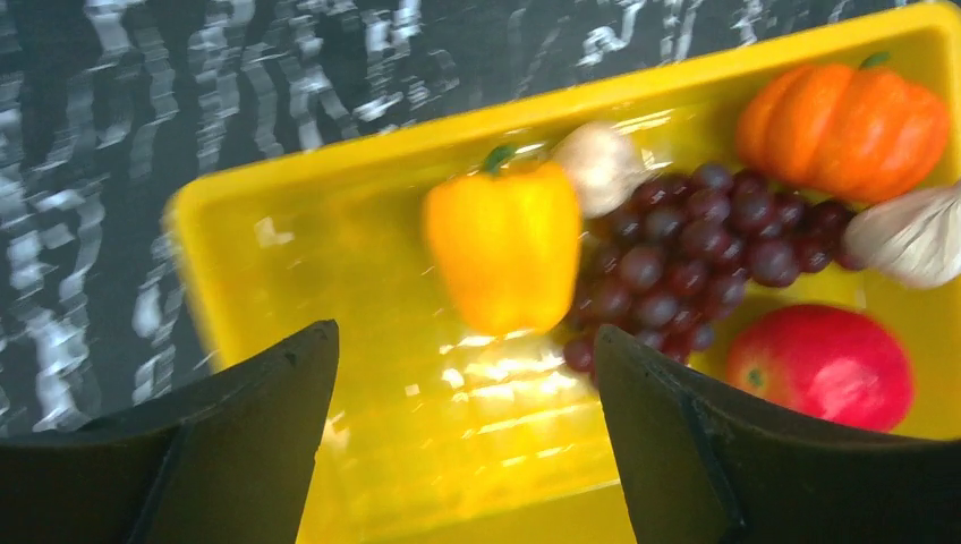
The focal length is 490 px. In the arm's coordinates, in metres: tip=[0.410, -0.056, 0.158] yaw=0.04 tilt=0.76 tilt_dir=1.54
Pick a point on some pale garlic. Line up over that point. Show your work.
Pale garlic: at (902, 235)
Where the gripper would land: (455, 293)
Offset right in the image ≈ 0.202 m
Offset up in the image ≈ 0.029 m
Image right, in the arm's axes = (cos(yaw), sin(yaw)) = (cos(0.04), sin(0.04)) = (0.999, 0.040)
Image up, in the arm's axes = (-sin(yaw), cos(yaw)) = (-0.040, 0.999)
Move = offset right * image right + offset up * image up = 0.202 * (0.999, 0.040) + 0.029 * (-0.040, 0.999) = (0.201, 0.037) m
Target = tip + move = (0.410, -0.056) + (0.201, 0.037) = (0.611, -0.019) m
Length of the move = sqrt(0.201^2 + 0.037^2) = 0.204 m
Lined up already (within 0.02 m)? 0.204 >= 0.02, so no
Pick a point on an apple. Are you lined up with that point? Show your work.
Apple: at (815, 359)
Where the gripper would land: (455, 293)
Offset right in the image ≈ 0.171 m
Offset up in the image ≈ -0.031 m
Image right, in the arm's axes = (cos(yaw), sin(yaw)) = (cos(0.04), sin(0.04)) = (0.999, 0.040)
Image up, in the arm's axes = (-sin(yaw), cos(yaw)) = (-0.040, 0.999)
Move = offset right * image right + offset up * image up = 0.171 * (0.999, 0.040) + (-0.031) * (-0.040, 0.999) = (0.172, -0.024) m
Target = tip + move = (0.410, -0.056) + (0.172, -0.024) = (0.582, -0.080) m
Length of the move = sqrt(0.172^2 + (-0.024)^2) = 0.174 m
Lined up (within 0.02 m)? 0.174 >= 0.02, so no
